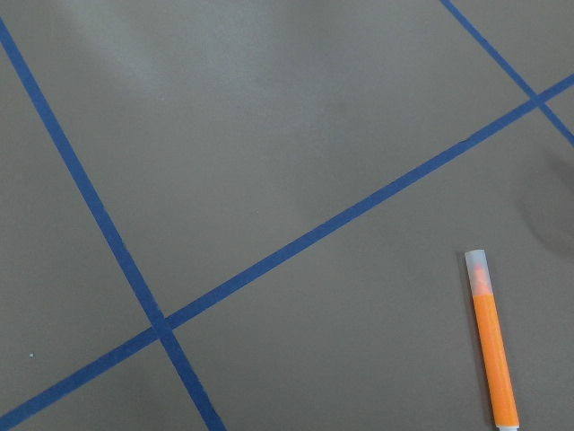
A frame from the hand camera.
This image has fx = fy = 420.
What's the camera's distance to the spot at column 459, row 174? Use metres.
Estimated at 0.370 metres.

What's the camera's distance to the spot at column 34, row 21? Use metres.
Estimated at 0.370 metres.

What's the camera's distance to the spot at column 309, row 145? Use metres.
Estimated at 0.362 metres.

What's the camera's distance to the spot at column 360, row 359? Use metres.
Estimated at 0.308 metres.

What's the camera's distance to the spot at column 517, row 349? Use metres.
Estimated at 0.325 metres.

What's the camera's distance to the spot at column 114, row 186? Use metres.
Estimated at 0.329 metres.

